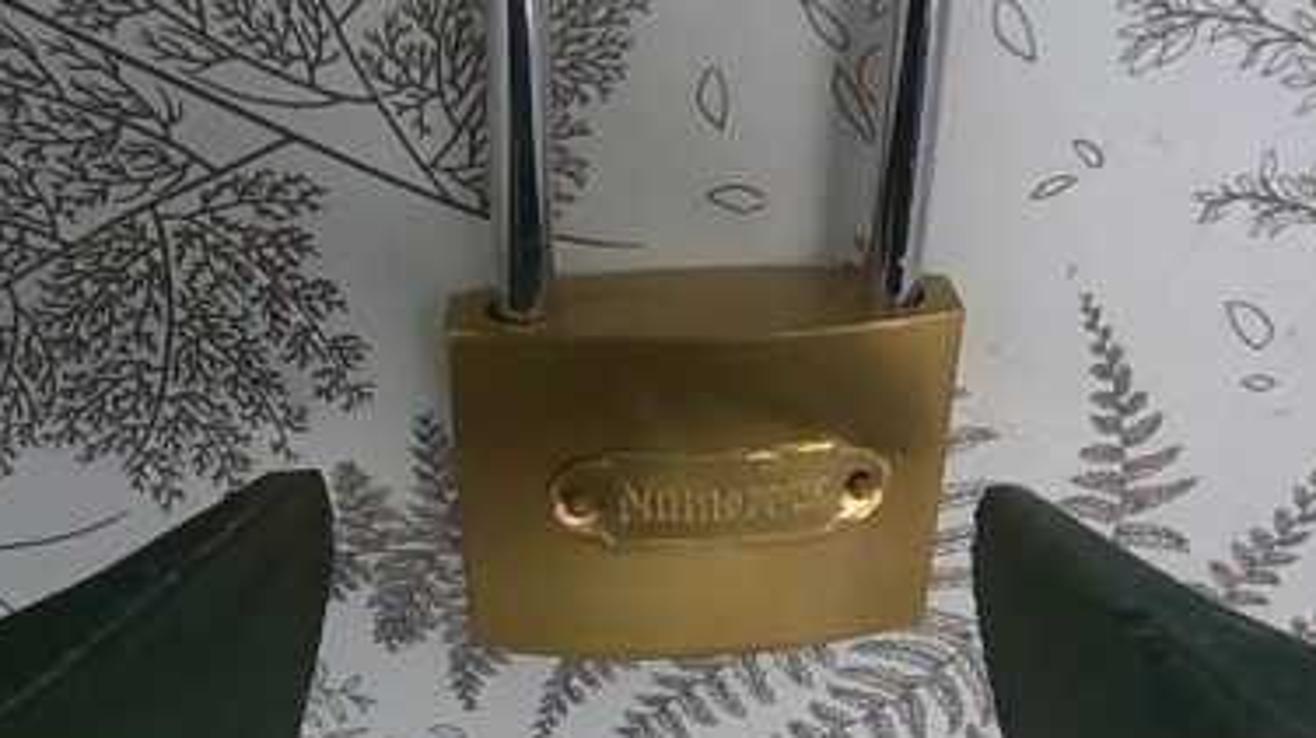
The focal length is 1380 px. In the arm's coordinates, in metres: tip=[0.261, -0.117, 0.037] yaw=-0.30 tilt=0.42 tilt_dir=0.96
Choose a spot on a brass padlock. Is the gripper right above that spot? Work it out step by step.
Brass padlock: pixel (698, 456)
Going straight down, the gripper lands at: (637, 473)
Error right in the picture ≈ 0.007 m
Error up in the picture ≈ 0.002 m
Picture right, in the arm's axes = (cos(yaw), sin(yaw)) = (cos(-0.30), sin(-0.30)) = (0.955, -0.296)
Picture up, in the arm's axes = (-sin(yaw), cos(yaw)) = (0.296, 0.955)
Move = error right × picture right + error up × picture up = 0.007 × (0.955, -0.296) + 0.002 × (0.296, 0.955) = (0.007, 0.000) m
New position = tip + move = (0.261, -0.117) + (0.007, 0.000) = (0.268, -0.117) m
Length of the move = √(0.007² + 0.000²) = 0.007 m
Lined up (within 0.02 m)? 0.007 < 0.02, so yes
